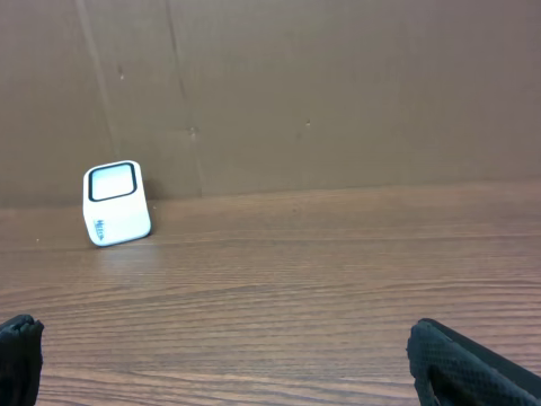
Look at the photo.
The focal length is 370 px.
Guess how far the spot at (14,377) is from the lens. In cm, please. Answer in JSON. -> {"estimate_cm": 7.8}
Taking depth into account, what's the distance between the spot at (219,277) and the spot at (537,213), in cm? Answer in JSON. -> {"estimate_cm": 41.4}
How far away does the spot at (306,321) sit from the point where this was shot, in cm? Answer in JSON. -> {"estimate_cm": 35.4}
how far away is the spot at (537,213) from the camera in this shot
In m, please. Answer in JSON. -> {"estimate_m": 0.500}
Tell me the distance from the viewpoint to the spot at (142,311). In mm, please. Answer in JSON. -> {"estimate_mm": 382}
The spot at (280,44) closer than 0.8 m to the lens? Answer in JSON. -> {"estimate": true}
